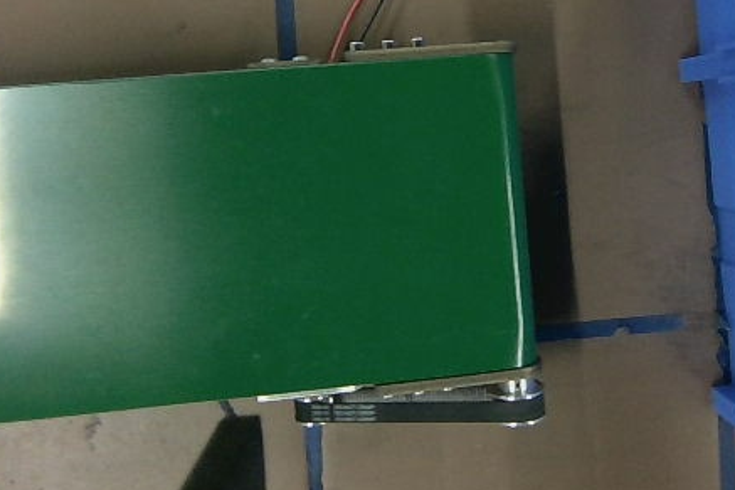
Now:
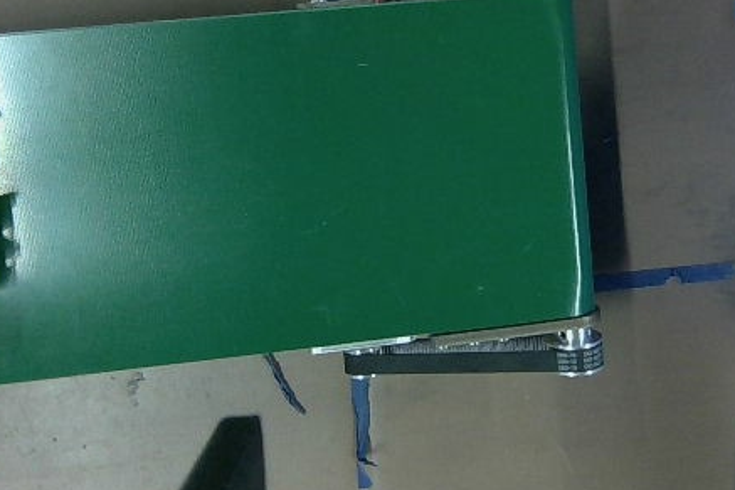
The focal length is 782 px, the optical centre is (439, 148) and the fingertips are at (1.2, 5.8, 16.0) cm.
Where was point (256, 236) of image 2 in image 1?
[212, 286]
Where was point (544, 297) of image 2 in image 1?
[486, 348]
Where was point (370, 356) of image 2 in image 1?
[320, 404]
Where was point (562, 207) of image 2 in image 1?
[504, 260]
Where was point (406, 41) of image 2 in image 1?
[352, 100]
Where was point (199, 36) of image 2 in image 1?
[159, 93]
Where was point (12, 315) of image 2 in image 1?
out of view
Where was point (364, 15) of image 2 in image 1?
[314, 75]
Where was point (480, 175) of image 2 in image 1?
[425, 229]
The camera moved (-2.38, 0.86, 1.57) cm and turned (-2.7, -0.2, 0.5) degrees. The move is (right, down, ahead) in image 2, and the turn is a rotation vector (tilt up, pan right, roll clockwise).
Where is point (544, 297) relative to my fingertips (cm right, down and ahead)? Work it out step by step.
Match in image 1: (486, 348)
Lens distortion: small
With the camera's turn undone = (486, 348) rotated by (2.7, 0.2, -0.5) degrees = (490, 309)
Parallax in x = 490 - 544 = -54 px
Pixels from centre = 490 - 439 = 51 px
Depth = (focal length * move right - pixels from centre * move ahead) / parallax = (782 * (-2.38) - 51 * 1.57) / (-54) = (-1861.16 - 80.07) / (-54) = -1941.23 / (-54) = 35.9 cm
Right of the camera = (x - centre x) * depth / focal length = (544 - 439) * 35.9 / 782 = 4.8 cm
Down from the camera = (y - centre y) * depth / focal length = (297 - 148) * 35.9 / 782 = 6.8 cm
From the fingertips = (right, down, depth) - fingertips = (4.8, 6.8, 35.9) - (1.2, 5.8, 16.0) = (3.6, 1.0, 19.9) cm
Would the fingertips close on that exact spot? no
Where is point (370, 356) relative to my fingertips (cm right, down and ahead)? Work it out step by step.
Match in image 1: (320, 404)
Lens distortion: small
With the camera's turn undone = (320, 404) rotated by (2.7, 0.2, -0.5) degrees = (326, 365)
Parallax in x = 326 - 370 = -44 px
Pixels from centre = 326 - 439 = -113 px
Depth = (focal length * move right - pixels from centre * move ahead) / parallax = (782 * (-2.38) - (-113) * 1.57) / (-44) = (-1861.16 - (-177.41)) / (-44) = -1683.75 / (-44) = 38.3 cm
Right of the camera = (x - centre x) * depth / focal length = (370 - 439) * 38.3 / 782 = -3.4 cm
Down from the camera = (y - centre y) * depth / focal length = (356 - 148) * 38.3 / 782 = 10.2 cm
From the fingertips = (right, down, depth) - fingertips = (-3.4, 10.2, 38.3) - (1.2, 5.8, 16.0) = (-4.6, 4.4, 22.3) cm
Would the fingertips close on that exact spot? no
